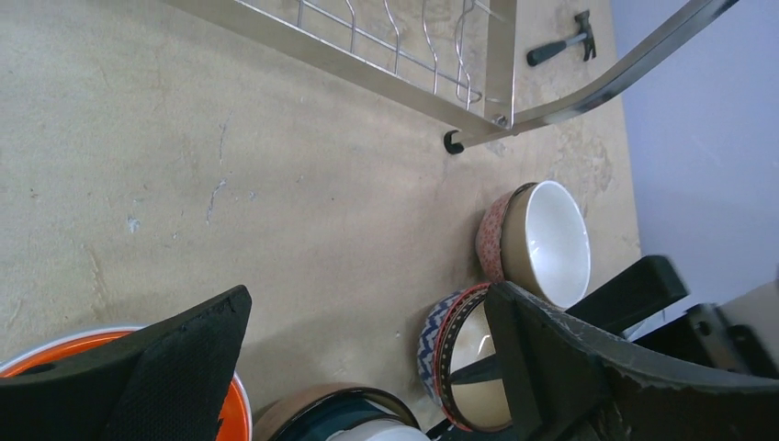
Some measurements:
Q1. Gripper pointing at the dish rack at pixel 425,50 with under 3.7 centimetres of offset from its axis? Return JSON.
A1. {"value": false}

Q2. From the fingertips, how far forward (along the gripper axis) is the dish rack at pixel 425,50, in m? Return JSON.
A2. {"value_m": 0.288}

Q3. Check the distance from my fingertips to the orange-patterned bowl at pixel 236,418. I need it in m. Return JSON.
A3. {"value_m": 0.107}

